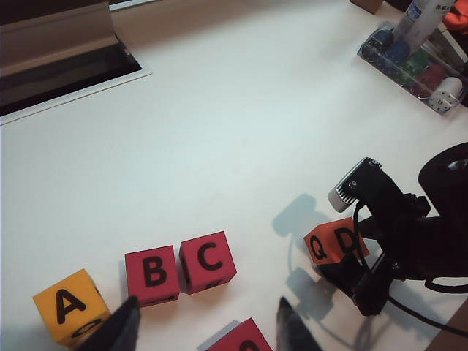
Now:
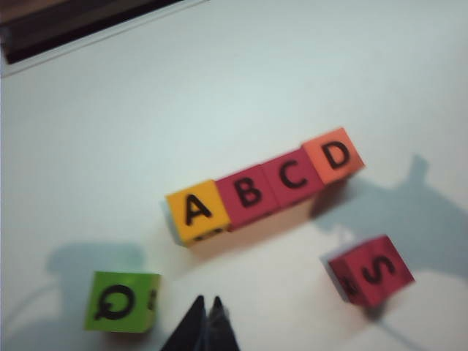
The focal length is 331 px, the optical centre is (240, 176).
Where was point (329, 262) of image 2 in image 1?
[204, 350]
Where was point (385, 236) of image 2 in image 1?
[251, 320]
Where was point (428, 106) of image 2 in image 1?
[292, 187]
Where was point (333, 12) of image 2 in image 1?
[208, 109]
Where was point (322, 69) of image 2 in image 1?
[198, 158]
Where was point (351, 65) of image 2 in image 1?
[224, 154]
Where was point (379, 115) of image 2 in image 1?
[250, 197]
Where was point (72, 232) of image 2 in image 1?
out of view
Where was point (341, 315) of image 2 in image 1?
out of view
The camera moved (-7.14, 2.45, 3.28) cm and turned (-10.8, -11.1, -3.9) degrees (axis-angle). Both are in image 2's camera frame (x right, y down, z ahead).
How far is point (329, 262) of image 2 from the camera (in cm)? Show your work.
In image 1: (204, 350)
Lens distortion: small
Corrected for the turn = (204, 350) rotated by (10.8, 11.1, 3.9) degrees = (260, 276)
Shift in x = 260 − 329 = -69 px
Pixels from centre = 260 − 240 = 20 px
Depth = (focal length × move right − pixels from centre × move ahead) ÷ shift = (331 × (-7.14) − 20 × 3.28) ÷ (-69) = (-2363.34 − 65.6) ÷ (-69) = -2428.94 ÷ (-69) = 35.2 cm
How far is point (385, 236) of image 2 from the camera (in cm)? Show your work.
In image 1: (251, 320)
Lens distortion: small
Corrected for the turn = (251, 320) rotated by (10.8, 11.1, 3.9) degrees = (306, 255)
Shift in x = 306 − 385 = -79 px
Pixels from centre = 306 − 240 = 66 px
Depth = (focal length × move right − pixels from centre × move ahead) ÷ shift = (331 × (-7.14) − 66 × 3.28) ÷ (-79) = (-2363.34 − 216.48) ÷ (-79) = -2579.82 ÷ (-79) = 32.7 cm
